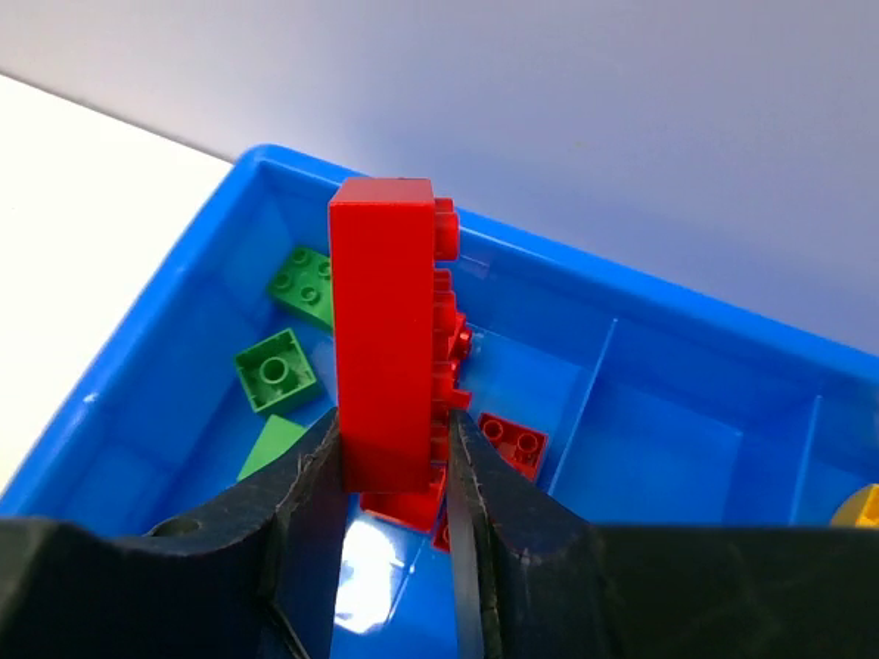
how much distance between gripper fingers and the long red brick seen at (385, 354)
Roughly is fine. About 4 centimetres.
